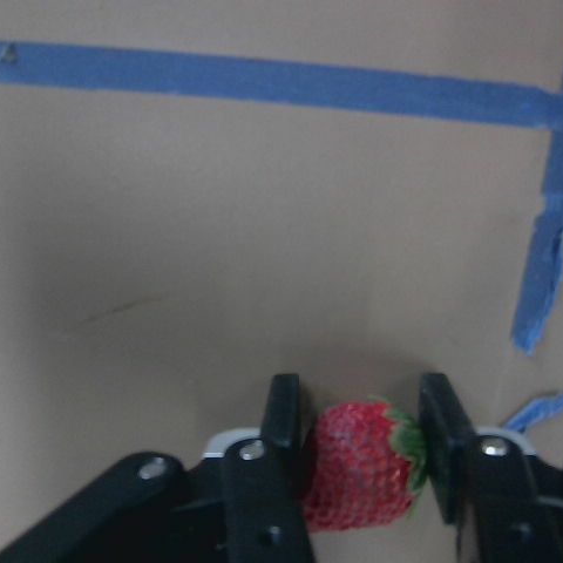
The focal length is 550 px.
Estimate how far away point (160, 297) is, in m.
0.148
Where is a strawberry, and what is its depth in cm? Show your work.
Position in the image: (364, 448)
Endpoints: (357, 403), (367, 525)
Apparent size = √((367 − 357)² + (525 − 403)²) = 122 px
Physical size ≈ 2.8 cm
Distance = focal length × physical size / apparent size = 550 × 2.8 / 122 = 12.6 cm
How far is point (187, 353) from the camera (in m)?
0.152
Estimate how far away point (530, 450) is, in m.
0.112
